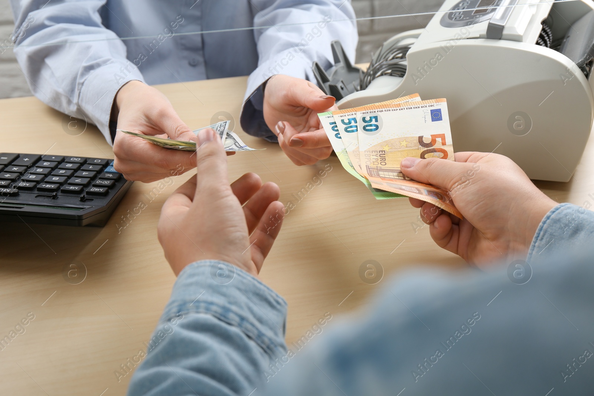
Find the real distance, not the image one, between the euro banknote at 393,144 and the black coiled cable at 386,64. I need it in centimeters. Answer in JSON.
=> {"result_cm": 12.0}
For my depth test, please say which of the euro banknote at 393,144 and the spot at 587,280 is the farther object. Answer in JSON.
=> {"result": "euro banknote at 393,144"}
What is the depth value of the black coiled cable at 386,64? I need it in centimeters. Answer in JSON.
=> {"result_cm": 57.5}
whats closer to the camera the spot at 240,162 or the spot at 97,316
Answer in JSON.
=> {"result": "spot at 97,316"}
